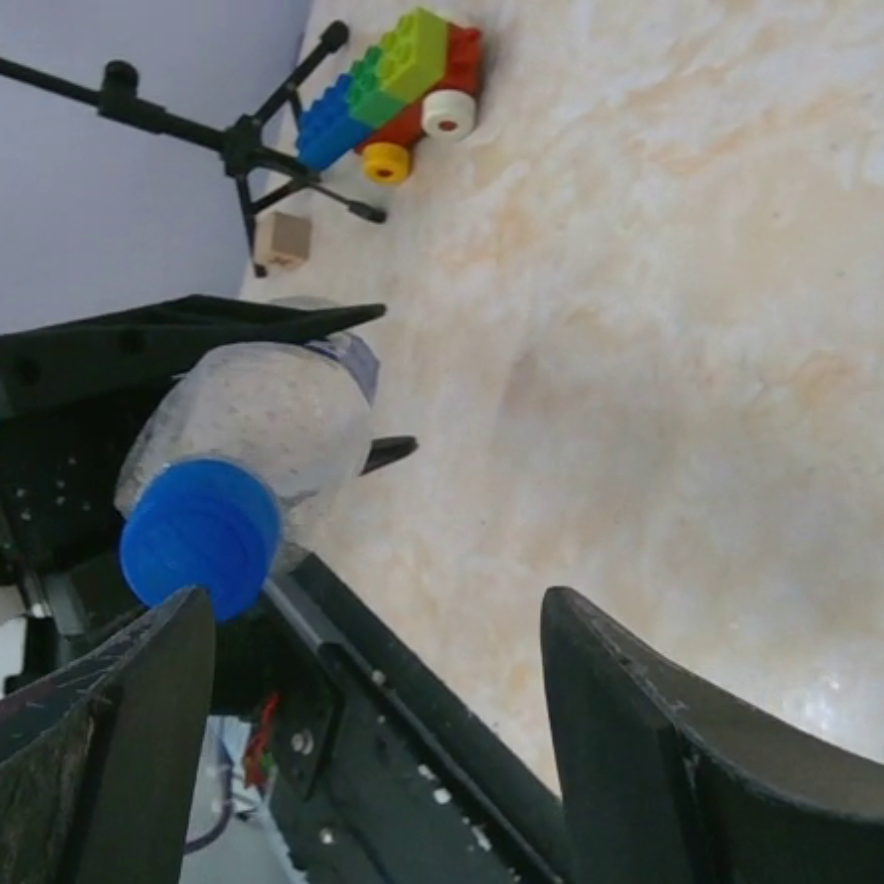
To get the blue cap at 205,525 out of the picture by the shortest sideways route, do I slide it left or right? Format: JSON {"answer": "left"}
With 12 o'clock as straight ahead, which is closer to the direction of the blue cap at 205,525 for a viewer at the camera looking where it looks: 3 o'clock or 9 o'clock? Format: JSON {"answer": "9 o'clock"}
